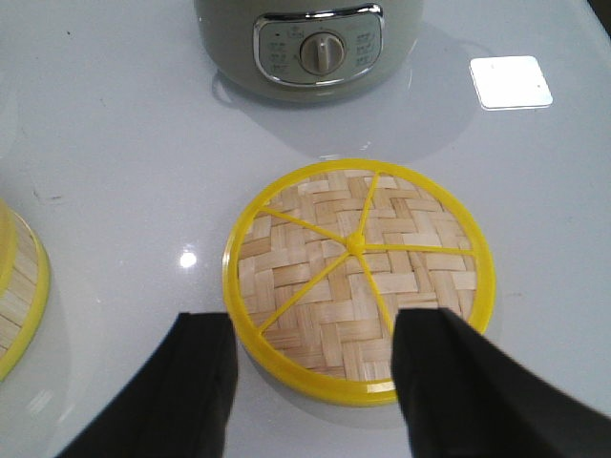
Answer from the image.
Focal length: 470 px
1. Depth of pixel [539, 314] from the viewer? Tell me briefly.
The image puts pixel [539, 314] at a depth of 15.0 in.
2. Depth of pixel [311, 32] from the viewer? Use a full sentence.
In this image, the depth of pixel [311, 32] is roughly 16.5 in.
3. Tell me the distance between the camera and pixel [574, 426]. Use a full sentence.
From the look of it, pixel [574, 426] is 2.7 in from the camera.
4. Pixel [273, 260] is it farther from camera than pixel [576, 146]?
no
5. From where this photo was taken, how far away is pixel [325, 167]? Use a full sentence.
From the look of it, pixel [325, 167] is 17.6 in from the camera.
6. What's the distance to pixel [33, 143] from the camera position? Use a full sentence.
Seen from the camera, pixel [33, 143] lies at a depth of 19.9 in.
